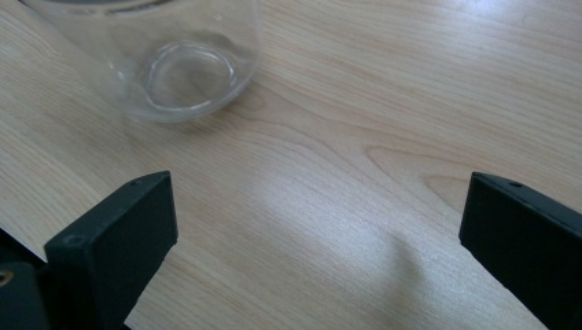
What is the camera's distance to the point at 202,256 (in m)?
0.116

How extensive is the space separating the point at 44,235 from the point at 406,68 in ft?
0.610

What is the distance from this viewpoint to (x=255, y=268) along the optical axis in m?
0.114

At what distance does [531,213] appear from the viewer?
0.067 metres

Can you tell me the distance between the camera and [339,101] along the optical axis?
15.0cm

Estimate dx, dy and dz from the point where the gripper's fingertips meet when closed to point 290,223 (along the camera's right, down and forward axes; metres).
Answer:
(-0.009, 0.017, 0.010)

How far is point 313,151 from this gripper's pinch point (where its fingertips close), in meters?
0.028

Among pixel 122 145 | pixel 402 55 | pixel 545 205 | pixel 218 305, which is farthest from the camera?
pixel 402 55

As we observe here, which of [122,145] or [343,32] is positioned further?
[343,32]

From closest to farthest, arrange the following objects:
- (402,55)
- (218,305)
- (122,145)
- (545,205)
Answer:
(545,205) → (218,305) → (122,145) → (402,55)

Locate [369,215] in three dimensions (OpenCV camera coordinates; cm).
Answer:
(3.3, 2.1, 12.4)

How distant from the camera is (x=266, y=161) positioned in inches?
5.32

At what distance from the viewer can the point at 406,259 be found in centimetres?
11.6

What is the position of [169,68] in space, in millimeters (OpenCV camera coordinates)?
(-65, -52, 160)

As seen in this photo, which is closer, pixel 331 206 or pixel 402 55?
pixel 331 206

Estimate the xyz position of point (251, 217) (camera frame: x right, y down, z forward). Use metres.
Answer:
(-0.016, 0.022, 0.123)

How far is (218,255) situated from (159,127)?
0.070 meters

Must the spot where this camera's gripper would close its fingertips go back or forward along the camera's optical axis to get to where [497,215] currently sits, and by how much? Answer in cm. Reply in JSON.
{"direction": "back", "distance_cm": 3.7}

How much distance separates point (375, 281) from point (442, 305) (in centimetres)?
2.5

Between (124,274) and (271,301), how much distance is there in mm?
60

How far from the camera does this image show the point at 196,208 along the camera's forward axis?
125 mm

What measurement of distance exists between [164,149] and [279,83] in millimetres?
66

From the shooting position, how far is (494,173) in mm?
133

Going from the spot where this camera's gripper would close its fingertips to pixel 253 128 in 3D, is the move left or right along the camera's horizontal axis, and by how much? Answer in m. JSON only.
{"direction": "left", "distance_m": 0.027}

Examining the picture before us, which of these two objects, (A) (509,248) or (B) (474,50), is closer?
(A) (509,248)

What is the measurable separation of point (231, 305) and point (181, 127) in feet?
0.275

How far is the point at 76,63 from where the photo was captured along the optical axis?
6.36 inches
